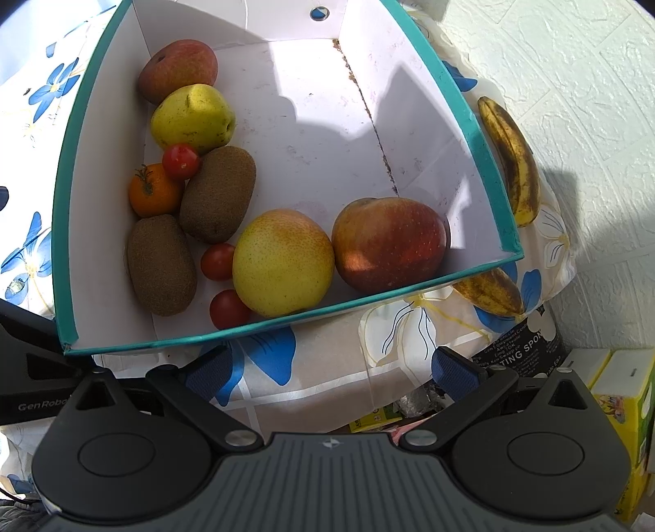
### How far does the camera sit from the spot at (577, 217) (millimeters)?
275 millimeters

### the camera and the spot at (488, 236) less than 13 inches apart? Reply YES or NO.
YES

